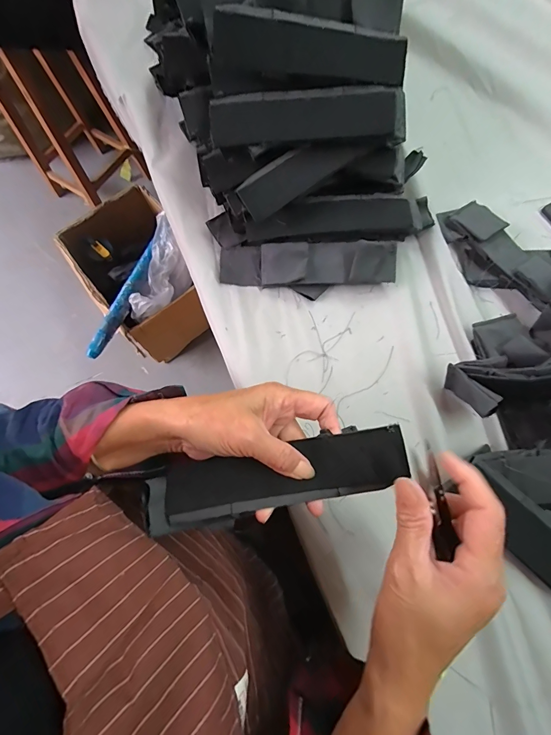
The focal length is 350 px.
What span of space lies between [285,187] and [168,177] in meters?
0.198

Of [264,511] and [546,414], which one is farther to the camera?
[546,414]

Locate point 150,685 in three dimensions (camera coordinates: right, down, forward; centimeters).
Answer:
(-6.7, 17.1, 18.9)

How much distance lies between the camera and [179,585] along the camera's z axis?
9.27 inches

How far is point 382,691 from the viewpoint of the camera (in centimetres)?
20.1

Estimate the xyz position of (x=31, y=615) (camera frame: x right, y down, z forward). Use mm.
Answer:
(-109, 111, 157)

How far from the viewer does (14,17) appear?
899 mm

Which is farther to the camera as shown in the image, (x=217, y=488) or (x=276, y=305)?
(x=276, y=305)

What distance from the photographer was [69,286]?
4.508ft

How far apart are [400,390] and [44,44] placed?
1.391 metres

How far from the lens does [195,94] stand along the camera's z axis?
0.360 m

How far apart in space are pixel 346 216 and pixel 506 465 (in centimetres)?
30.0

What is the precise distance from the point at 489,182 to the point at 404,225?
16.8cm

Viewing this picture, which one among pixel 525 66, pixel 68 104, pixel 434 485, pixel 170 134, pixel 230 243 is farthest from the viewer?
pixel 68 104

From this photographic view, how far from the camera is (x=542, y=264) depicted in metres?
0.400

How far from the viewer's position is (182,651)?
0.679ft

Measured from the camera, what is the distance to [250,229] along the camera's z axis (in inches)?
16.12

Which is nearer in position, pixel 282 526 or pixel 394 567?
pixel 394 567

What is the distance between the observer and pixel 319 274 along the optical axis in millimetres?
400

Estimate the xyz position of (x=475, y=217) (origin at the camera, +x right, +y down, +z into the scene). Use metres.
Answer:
(0.232, -0.174, 0.406)

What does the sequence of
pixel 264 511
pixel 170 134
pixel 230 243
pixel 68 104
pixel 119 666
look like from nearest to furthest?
pixel 119 666
pixel 264 511
pixel 230 243
pixel 170 134
pixel 68 104

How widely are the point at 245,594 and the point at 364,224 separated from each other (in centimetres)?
39.6

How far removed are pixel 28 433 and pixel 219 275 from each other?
25.0 cm
